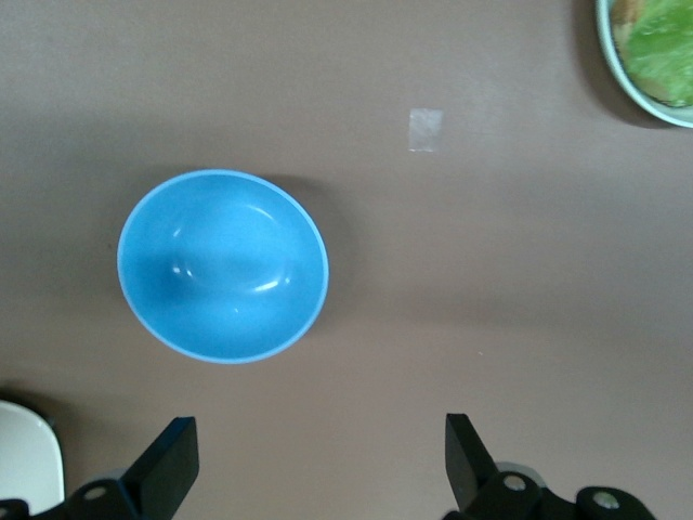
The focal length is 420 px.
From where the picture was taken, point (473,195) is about 327 millimeters away.
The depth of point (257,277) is 322 millimeters.
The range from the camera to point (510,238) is 342 millimeters.
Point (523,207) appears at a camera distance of 334 millimeters.
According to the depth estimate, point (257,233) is 311 millimeters from the camera.
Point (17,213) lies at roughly 302 millimeters from the camera.
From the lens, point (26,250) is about 311 millimeters away.
